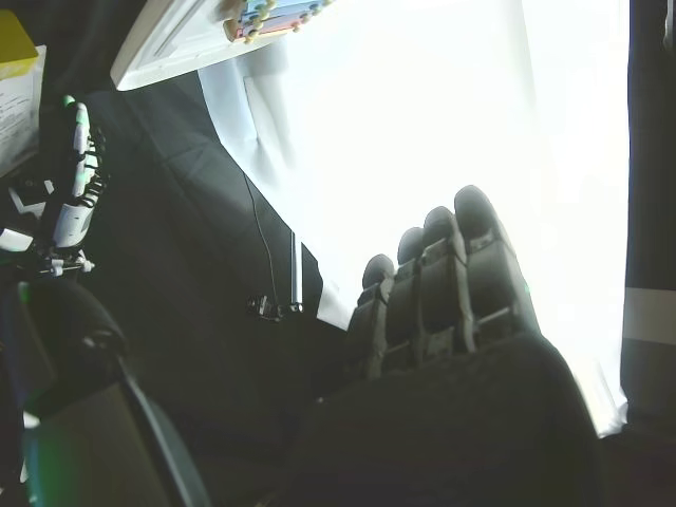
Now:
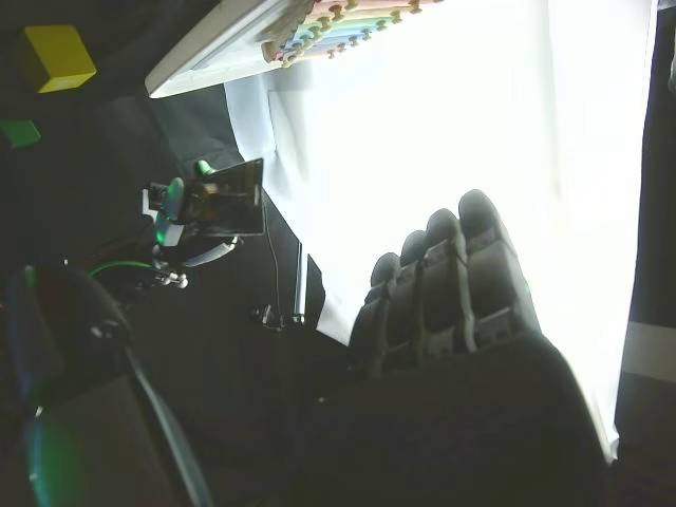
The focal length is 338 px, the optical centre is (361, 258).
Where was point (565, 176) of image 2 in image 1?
[548, 134]
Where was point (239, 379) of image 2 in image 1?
[243, 372]
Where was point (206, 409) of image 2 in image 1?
[213, 404]
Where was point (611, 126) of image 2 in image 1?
[591, 76]
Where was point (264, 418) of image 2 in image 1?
[271, 409]
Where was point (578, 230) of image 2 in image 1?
[566, 190]
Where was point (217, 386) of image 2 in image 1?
[221, 380]
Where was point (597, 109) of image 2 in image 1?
[575, 59]
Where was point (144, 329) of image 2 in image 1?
[143, 328]
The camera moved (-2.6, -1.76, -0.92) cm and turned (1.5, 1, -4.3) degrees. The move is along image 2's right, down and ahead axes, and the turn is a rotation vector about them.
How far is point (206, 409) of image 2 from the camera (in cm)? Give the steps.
In image 1: (213, 404)
Lens distortion: small
With the camera's turn undone = (213, 404) rotated by (-1.5, -1, 4.3) degrees = (193, 404)
Shift in x = 193 - 206 = -13 px
Pixels from centre = 193 - 361 = -168 px
Depth = (focal length * move right - pixels from centre * move ahead) / shift = (338 * (-2.6) - (-168) * (-0.92)) / (-13) = (-878.8 - 154.56) / (-13) = -1033.36 / (-13) = 79.5 cm
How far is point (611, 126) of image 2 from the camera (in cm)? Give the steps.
In image 1: (591, 76)
Lens distortion: too large to triangulate
Depth: about 34.7 cm
